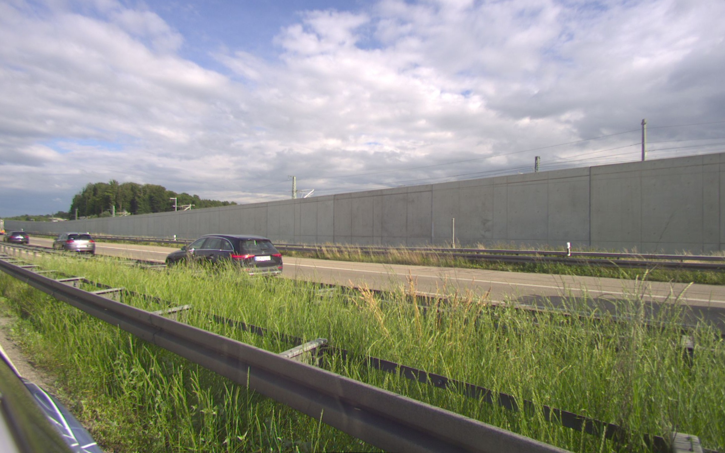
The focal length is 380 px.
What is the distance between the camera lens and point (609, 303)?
8.46m

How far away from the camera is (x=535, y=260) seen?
56.6ft

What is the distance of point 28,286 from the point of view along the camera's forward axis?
833cm

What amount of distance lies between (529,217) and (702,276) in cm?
1008

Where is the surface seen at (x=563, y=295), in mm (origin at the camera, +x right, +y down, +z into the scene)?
(5255, 1743, 9580)

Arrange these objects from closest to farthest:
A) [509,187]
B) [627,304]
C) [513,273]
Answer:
[627,304]
[513,273]
[509,187]

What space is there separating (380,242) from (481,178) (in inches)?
370

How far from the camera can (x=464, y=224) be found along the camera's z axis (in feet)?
84.5

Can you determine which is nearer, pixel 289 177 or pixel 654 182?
pixel 654 182

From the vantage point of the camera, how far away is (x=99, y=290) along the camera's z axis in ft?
20.3

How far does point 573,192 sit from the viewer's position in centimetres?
2149

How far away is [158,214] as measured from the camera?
187ft

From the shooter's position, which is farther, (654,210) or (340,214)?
(340,214)

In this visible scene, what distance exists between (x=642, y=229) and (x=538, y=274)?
26.5 feet

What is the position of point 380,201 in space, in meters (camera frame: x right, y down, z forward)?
(1.93, -1.92, 30.58)

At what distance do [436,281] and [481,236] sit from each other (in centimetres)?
1372

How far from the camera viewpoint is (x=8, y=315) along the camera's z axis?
6.65 metres

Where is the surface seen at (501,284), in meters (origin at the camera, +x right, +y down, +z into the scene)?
(4.52, 1.81, 11.78)

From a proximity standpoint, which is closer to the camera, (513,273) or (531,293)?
(531,293)

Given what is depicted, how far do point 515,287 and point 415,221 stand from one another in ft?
57.0

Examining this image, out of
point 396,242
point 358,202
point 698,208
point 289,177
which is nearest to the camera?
point 698,208

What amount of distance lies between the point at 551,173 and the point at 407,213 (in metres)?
10.3

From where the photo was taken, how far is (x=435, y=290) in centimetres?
1045
